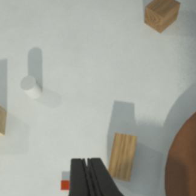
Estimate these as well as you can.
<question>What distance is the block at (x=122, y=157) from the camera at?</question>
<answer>10.9 inches.</answer>
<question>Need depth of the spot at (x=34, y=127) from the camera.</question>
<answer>13.1 inches.</answer>
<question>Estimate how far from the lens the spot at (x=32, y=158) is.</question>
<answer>12.3 inches.</answer>
